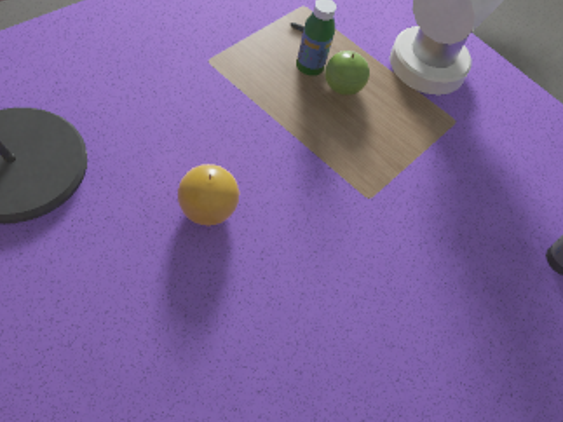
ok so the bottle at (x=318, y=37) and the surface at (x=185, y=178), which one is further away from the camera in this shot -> bottle at (x=318, y=37)
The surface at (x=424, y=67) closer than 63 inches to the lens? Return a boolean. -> True
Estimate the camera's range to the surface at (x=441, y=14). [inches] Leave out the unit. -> 31.7
